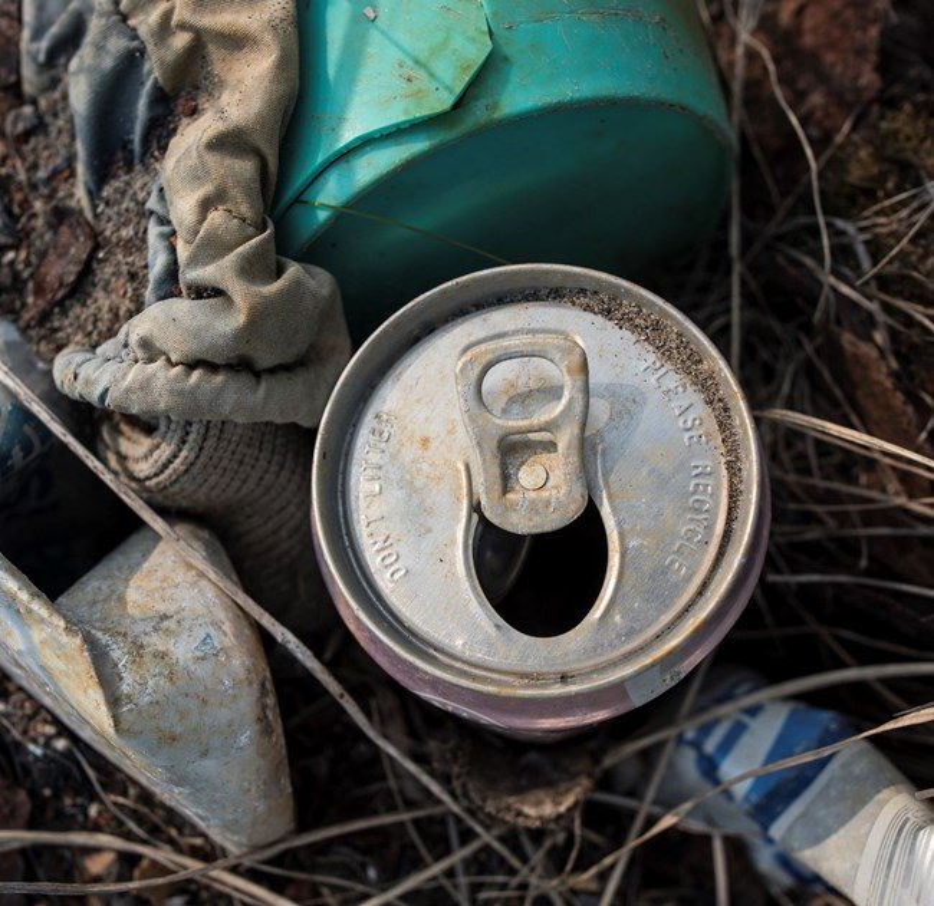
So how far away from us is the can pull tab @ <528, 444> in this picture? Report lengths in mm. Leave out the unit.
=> 208
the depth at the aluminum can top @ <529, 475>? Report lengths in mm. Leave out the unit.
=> 206
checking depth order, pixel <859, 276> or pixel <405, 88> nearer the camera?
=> pixel <405, 88>
